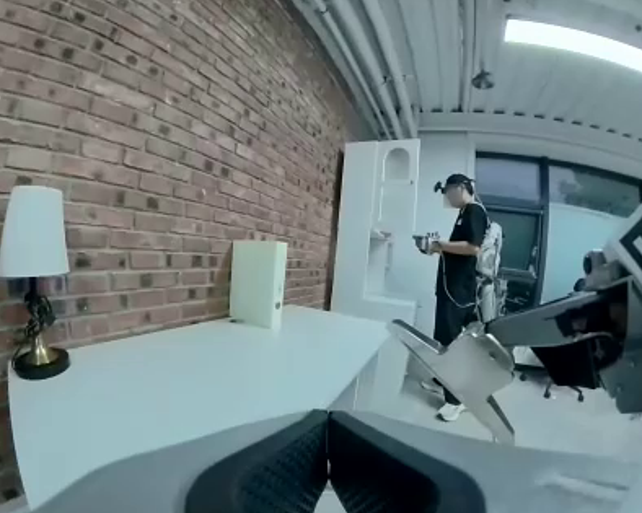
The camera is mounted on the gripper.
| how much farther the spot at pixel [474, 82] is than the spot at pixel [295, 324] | 0.60 m |
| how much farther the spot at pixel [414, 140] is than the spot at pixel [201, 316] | 0.79 m |
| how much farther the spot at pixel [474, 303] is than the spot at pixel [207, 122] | 0.78 m |
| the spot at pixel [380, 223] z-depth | 1.76 m |
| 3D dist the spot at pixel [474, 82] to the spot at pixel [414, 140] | 0.76 m |
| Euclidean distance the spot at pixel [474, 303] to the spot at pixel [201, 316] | 1.77 m |
